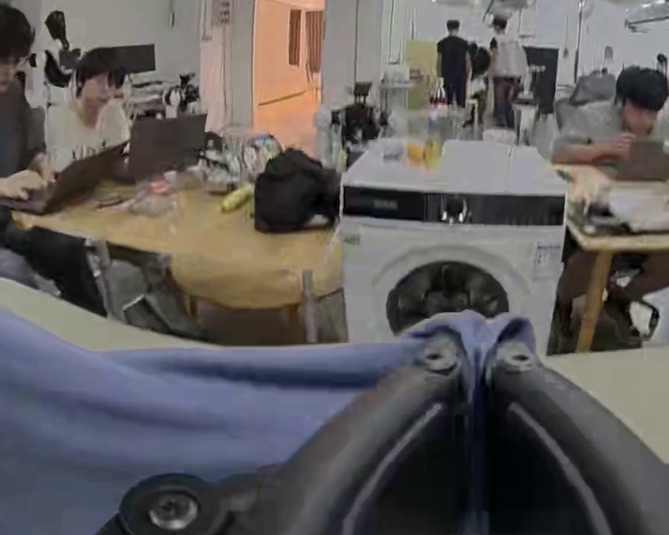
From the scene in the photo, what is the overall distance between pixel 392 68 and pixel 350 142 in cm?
421.3

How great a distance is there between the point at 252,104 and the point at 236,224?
17.959ft

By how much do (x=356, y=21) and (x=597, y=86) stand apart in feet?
14.833

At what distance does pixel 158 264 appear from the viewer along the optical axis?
5.570ft

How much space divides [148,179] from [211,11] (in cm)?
509.7

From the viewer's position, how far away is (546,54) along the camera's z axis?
569.2cm

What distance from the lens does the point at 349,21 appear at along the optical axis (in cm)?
522.3

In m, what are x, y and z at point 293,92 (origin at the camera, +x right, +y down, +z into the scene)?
(-0.735, -2.614, 6.294)

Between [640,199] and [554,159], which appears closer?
[640,199]

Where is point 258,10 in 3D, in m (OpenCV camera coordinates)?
(-1.311, -3.522, 5.438)

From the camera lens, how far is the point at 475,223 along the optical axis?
1.021 meters

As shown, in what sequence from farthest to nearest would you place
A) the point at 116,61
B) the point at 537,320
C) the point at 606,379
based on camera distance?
the point at 116,61 > the point at 537,320 > the point at 606,379

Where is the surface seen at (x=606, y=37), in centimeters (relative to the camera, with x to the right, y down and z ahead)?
(444.8, -375.9, 533.4)

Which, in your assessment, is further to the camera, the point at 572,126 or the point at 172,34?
the point at 172,34

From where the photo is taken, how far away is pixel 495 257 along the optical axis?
3.457 ft

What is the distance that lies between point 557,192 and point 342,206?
55.1 cm

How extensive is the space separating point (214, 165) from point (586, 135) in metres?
1.531

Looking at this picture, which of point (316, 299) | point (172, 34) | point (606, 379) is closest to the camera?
point (606, 379)

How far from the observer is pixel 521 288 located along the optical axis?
108.4cm

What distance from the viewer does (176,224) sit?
1.121 m

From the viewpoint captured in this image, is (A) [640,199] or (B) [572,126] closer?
(A) [640,199]

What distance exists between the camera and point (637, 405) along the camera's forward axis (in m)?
0.652

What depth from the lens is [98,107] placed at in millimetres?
1565
